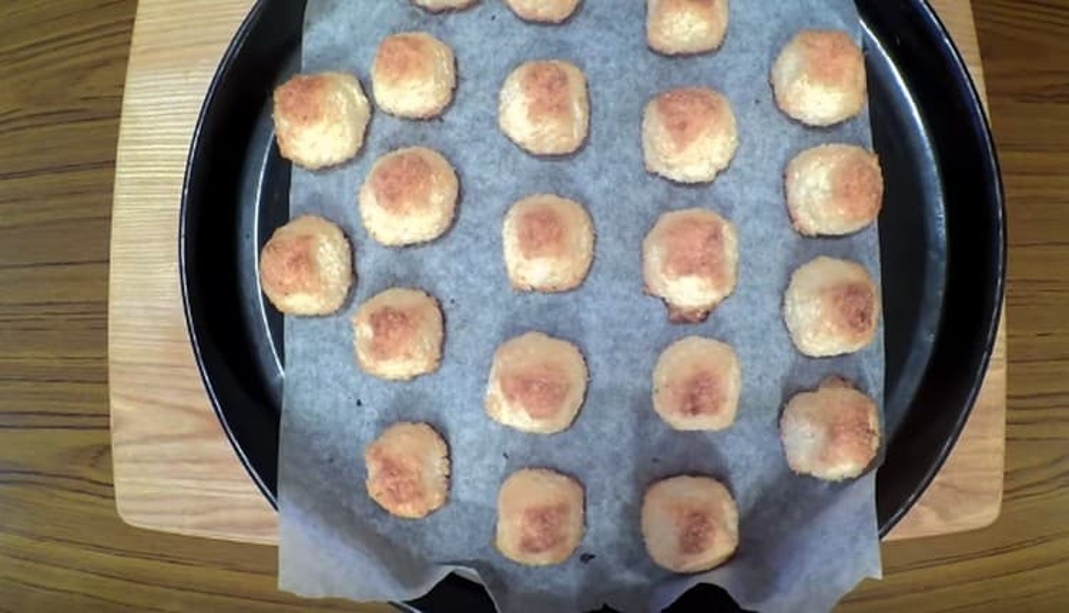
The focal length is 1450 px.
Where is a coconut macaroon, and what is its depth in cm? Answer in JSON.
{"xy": [690, 263], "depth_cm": 52.4}
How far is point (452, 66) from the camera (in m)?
0.549
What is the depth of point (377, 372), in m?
0.536
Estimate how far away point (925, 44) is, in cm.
52.8
